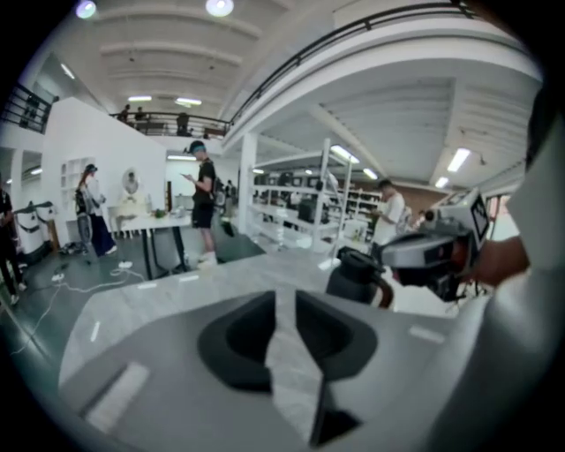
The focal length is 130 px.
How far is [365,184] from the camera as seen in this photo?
5035mm

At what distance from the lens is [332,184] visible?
1.40 metres

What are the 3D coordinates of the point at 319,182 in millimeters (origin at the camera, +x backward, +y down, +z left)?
(-1269, -448, -359)

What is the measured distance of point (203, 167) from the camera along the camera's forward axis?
1.29 metres

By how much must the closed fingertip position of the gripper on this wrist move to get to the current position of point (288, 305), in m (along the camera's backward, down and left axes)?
(-0.285, 0.204, -0.008)

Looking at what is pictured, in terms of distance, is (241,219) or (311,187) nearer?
(311,187)

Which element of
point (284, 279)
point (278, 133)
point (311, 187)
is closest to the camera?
point (284, 279)

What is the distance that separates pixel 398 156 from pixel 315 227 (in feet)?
12.02

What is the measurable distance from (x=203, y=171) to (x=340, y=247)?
2406mm

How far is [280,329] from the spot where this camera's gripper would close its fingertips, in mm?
301

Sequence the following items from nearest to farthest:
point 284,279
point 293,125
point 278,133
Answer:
point 284,279, point 293,125, point 278,133

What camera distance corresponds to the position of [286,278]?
53.7 centimetres

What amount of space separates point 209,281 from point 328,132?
3388 millimetres

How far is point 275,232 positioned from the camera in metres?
2.40

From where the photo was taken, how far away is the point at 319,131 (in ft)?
8.34

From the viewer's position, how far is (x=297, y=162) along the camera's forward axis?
1.81 metres

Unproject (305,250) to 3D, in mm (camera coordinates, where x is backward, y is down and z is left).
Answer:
(-830, 149, -138)

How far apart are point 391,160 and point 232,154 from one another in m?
5.34

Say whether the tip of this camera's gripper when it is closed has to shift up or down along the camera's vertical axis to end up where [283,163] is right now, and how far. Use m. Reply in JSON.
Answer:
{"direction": "up", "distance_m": 1.031}

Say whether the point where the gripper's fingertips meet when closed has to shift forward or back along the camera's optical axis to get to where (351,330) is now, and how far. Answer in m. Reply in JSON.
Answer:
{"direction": "back", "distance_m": 0.059}

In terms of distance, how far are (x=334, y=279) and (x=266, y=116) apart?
249.2cm

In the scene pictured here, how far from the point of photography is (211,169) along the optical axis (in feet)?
4.41

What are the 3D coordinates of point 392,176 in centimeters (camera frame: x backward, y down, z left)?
(-464.8, -223.1, -477.8)

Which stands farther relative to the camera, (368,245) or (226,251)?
(226,251)

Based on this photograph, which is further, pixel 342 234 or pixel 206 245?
pixel 342 234

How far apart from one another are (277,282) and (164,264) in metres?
2.06

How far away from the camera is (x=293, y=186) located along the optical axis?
5.862 ft
